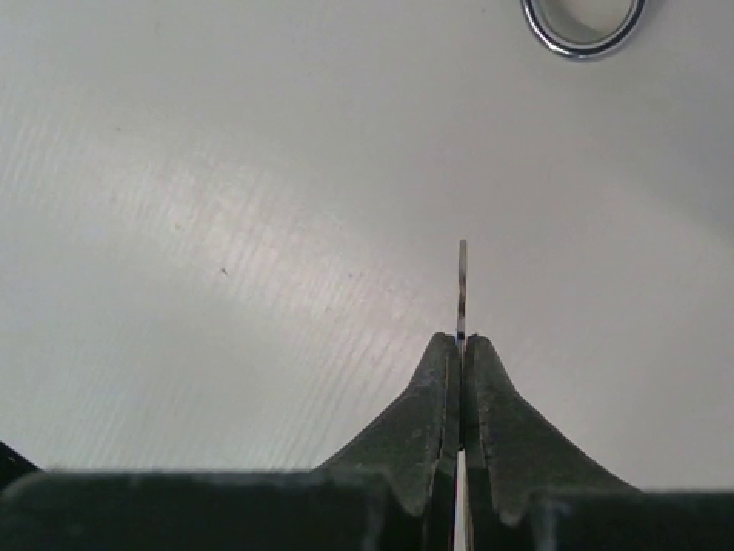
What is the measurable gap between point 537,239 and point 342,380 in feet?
0.306

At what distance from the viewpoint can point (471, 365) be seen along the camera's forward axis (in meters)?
0.119

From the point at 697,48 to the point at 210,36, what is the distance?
0.534ft

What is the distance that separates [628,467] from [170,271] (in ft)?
0.616

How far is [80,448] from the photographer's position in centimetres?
31.5

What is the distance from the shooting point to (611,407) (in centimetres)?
22.0

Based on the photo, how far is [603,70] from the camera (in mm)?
195

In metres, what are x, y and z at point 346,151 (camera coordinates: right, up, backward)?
(-0.006, 0.043, -0.233)

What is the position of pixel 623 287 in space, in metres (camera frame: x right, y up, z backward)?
(0.084, -0.004, -0.208)

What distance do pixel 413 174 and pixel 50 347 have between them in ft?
0.594

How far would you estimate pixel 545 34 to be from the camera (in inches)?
7.58

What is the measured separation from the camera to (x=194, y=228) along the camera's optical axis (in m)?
0.264

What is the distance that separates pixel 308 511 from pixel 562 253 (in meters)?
0.192

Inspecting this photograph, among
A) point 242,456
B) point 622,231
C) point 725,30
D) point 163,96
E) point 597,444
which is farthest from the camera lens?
point 242,456

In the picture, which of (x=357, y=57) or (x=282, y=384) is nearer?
(x=357, y=57)

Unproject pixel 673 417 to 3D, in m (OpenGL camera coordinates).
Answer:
(0.104, -0.049, -0.213)

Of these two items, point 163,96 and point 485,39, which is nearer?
point 485,39

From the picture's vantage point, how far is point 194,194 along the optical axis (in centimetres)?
26.0

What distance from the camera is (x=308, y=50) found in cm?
22.9

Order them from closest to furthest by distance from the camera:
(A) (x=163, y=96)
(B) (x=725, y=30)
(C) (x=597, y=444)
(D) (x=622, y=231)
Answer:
(B) (x=725, y=30)
(D) (x=622, y=231)
(C) (x=597, y=444)
(A) (x=163, y=96)

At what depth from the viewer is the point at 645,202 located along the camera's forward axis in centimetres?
20.0

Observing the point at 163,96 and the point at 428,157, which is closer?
the point at 428,157

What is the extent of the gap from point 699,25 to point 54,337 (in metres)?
0.277
